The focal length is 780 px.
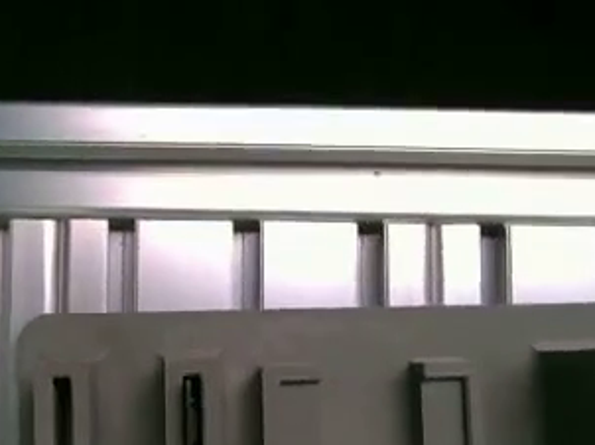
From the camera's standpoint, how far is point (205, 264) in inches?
9.64

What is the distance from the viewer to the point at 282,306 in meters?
0.25

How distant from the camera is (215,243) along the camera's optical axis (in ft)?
0.81

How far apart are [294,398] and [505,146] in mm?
107

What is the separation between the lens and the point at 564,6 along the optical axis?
1.10 m

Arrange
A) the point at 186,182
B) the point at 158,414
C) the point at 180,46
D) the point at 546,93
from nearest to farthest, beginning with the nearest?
the point at 158,414 < the point at 186,182 < the point at 180,46 < the point at 546,93

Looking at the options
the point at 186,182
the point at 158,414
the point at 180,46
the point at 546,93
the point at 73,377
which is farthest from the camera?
the point at 546,93

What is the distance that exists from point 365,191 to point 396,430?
0.248ft

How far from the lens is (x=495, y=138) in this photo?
26.7 centimetres

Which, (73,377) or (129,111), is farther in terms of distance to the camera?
(129,111)

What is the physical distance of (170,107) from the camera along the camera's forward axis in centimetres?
25.1

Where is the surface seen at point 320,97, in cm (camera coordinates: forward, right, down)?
(98.1, 2.4, -14.8)

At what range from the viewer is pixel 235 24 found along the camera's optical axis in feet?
3.23

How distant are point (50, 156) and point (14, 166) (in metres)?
0.01

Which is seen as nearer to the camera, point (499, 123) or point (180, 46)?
point (499, 123)

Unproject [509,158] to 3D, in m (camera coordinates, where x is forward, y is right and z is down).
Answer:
(0.270, 0.068, -0.020)

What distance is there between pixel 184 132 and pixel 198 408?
8.9 centimetres

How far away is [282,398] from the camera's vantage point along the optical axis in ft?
0.74

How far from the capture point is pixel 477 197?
264mm

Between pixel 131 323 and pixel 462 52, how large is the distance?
0.89m

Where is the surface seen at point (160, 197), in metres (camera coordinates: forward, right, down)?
(0.246, -0.043, -0.008)

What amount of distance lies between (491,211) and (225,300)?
9.0cm

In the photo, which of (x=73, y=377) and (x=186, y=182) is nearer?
(x=73, y=377)
